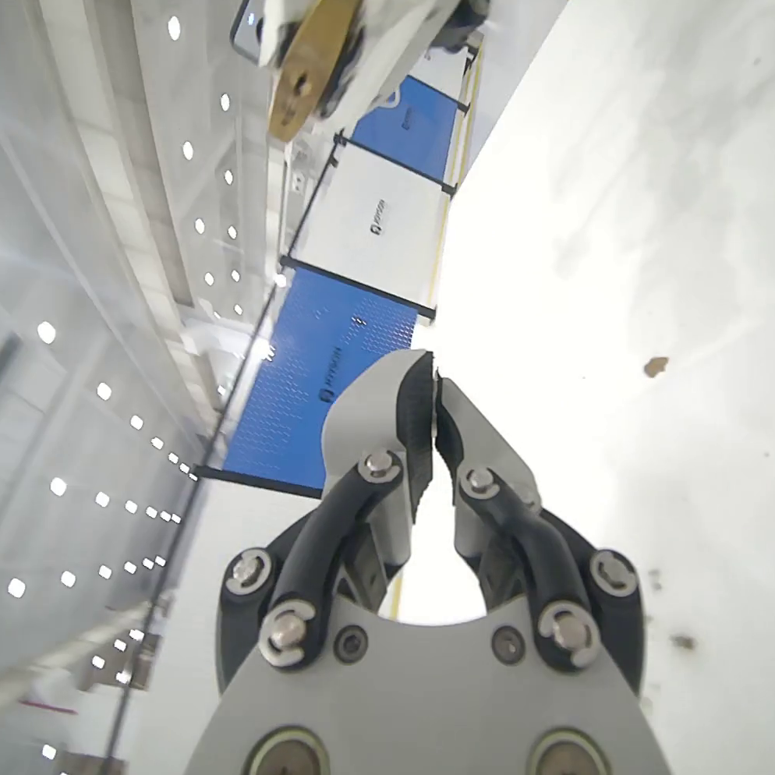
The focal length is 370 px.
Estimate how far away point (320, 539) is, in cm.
7.1
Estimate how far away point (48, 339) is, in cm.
300.5
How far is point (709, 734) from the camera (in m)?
0.12
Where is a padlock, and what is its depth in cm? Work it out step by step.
Pixel: (312, 70)
Edge pixels: (293, 40), (340, 61)
Size in the image = sqrt((340 - 293)^2 + (61 - 40)^2) = 51 px
Actual size: about 1.3 cm
Distance = focal length * actual size / size in the image = 370 * 1.3 / 51 = 9.4 cm
